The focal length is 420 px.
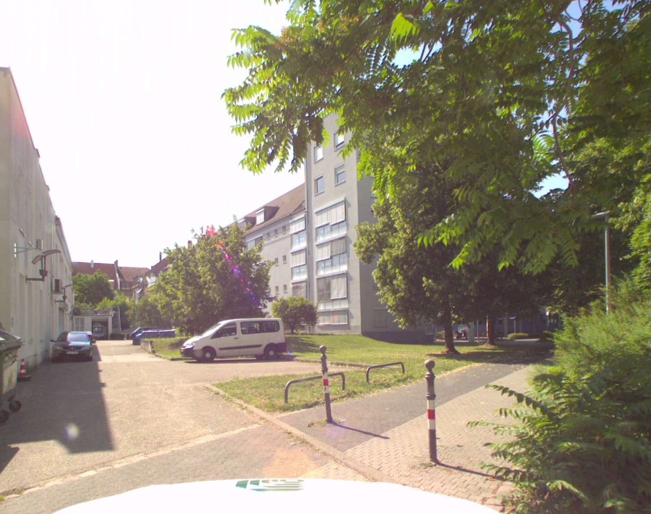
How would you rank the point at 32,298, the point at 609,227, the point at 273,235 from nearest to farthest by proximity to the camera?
the point at 609,227 → the point at 32,298 → the point at 273,235

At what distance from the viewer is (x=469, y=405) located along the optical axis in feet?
23.4

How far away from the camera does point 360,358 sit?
17069 mm

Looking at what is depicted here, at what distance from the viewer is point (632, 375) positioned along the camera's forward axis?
9.85ft

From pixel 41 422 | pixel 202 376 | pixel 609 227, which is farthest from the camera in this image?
pixel 202 376

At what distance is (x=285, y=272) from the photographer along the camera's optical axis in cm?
4441

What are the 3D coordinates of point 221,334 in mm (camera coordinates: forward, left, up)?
(17821, 4608, -3330)

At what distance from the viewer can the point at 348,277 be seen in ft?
119

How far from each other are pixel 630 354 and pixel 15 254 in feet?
46.6

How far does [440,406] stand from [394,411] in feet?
3.10

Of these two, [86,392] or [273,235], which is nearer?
[86,392]

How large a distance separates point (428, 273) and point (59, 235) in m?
25.3

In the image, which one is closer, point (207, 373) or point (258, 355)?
point (207, 373)

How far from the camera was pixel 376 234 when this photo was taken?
2094cm

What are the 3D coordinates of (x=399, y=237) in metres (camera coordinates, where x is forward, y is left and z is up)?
(18.89, -3.01, 0.73)

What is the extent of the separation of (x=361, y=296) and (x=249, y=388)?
26631mm

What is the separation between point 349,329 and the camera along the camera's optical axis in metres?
35.5

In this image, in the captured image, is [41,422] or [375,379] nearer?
[41,422]

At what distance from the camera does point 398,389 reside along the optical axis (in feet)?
29.4

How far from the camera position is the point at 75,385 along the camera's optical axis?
967 cm

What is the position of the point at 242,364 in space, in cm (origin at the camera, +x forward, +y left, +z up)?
(1606, 334, -417)

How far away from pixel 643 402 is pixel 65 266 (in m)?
42.3

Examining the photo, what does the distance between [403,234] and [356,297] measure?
1693cm
